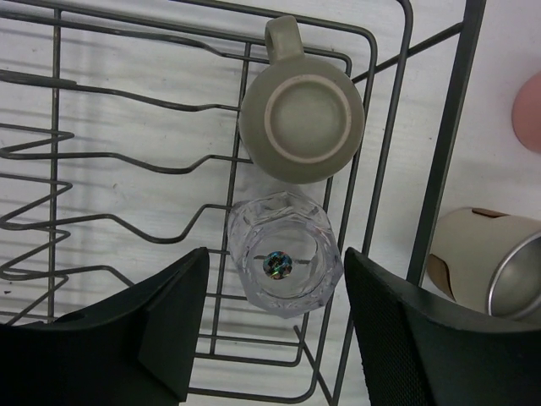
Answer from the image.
Vertical direction of the rack seen at (468, 27) from the small grey-olive ceramic cup seen at (301, 122) in the frame: up
The rack seen at (468, 27), compared to the small grey-olive ceramic cup seen at (301, 122), appears on the right side in the image.
To avoid the metal-lined cup seen at (485, 251), the gripper should sidestep left.
toward the rack seen at (468, 27), the camera-relative depth direction for the metal-lined cup seen at (485, 251): closer
